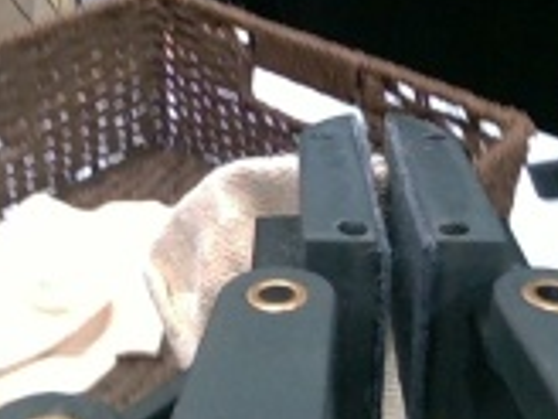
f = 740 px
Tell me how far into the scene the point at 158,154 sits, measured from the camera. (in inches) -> The point at 158,154 sits about 19.9in away.
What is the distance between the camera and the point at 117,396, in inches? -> Around 13.7in.
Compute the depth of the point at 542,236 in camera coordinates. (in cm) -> Its depth is about 46.7cm.
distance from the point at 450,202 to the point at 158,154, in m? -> It comes to 0.433m.
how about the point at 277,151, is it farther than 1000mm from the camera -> no
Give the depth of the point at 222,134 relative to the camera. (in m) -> It's 0.479m away.
